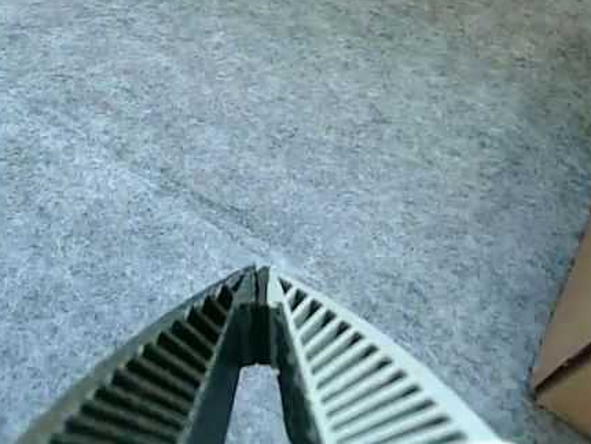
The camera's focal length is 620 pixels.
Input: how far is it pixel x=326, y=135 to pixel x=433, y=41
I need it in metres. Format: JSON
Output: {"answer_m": 0.088}
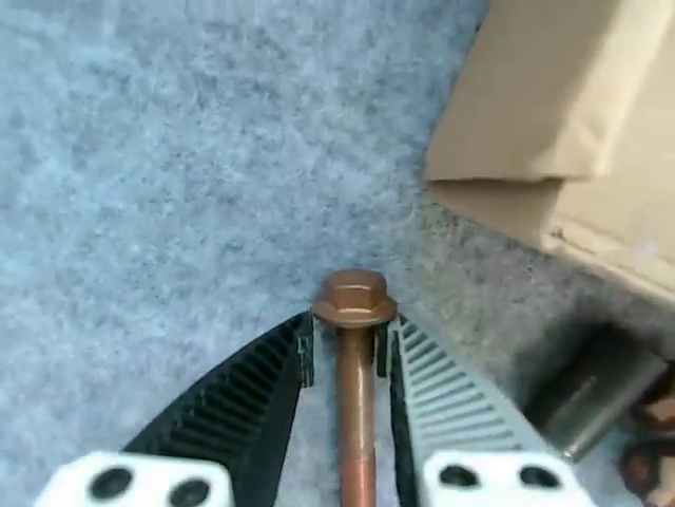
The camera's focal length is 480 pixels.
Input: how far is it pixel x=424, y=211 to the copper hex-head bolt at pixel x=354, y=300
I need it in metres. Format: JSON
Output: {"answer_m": 0.027}
